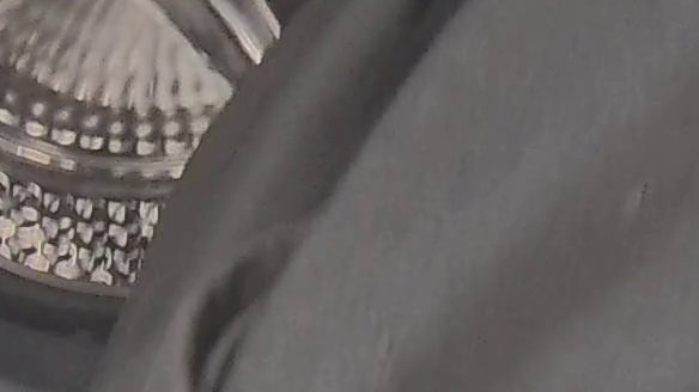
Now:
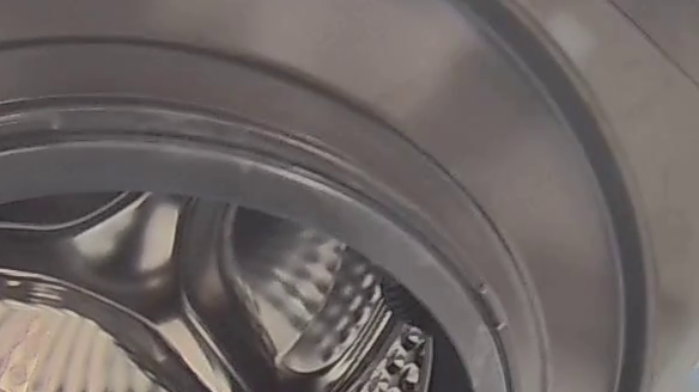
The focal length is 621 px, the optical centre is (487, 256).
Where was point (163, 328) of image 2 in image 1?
out of view
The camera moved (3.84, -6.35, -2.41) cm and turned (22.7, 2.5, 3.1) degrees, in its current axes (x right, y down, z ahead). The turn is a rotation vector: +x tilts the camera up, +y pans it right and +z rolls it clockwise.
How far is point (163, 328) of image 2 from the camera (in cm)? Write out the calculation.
Same point in image 1: out of view, so can't triangulate
Depth by eye: about 46.4 cm
